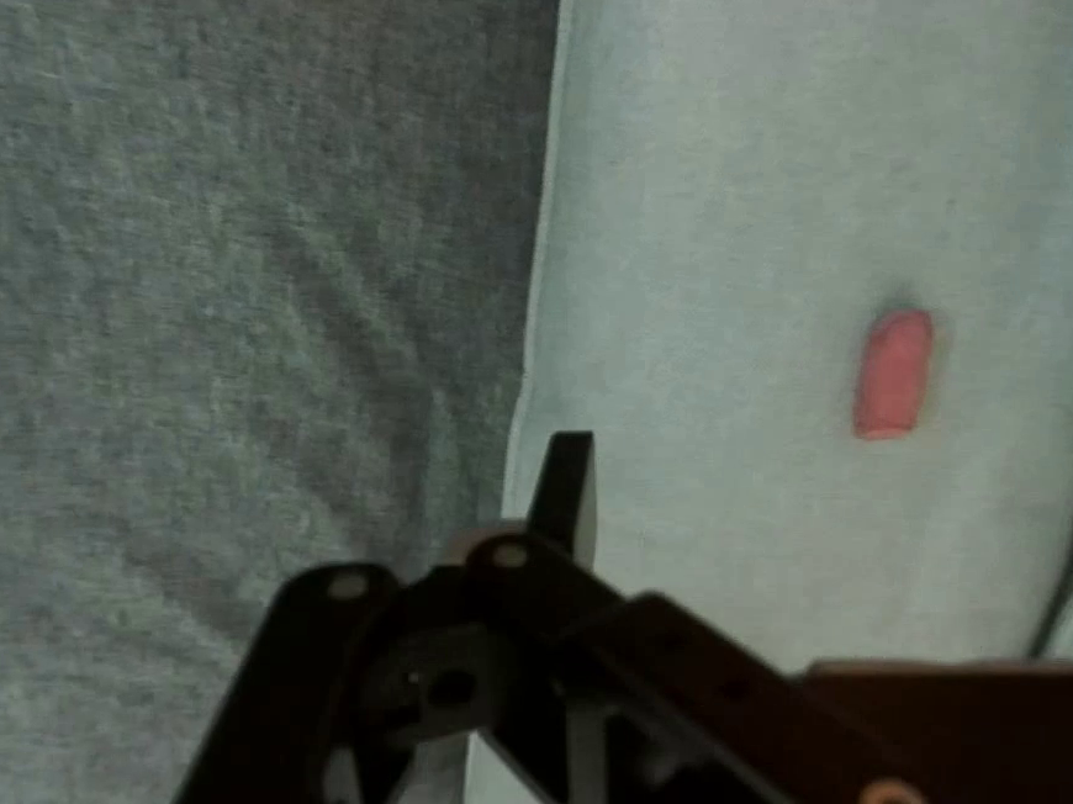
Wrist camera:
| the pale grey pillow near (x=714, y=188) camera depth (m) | 0.332 |
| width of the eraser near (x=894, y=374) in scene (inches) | 1.1 |
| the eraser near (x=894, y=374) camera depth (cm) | 35.8 |
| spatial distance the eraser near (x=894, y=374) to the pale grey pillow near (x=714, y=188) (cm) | 10.3 |
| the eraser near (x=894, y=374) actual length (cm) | 5.7 |
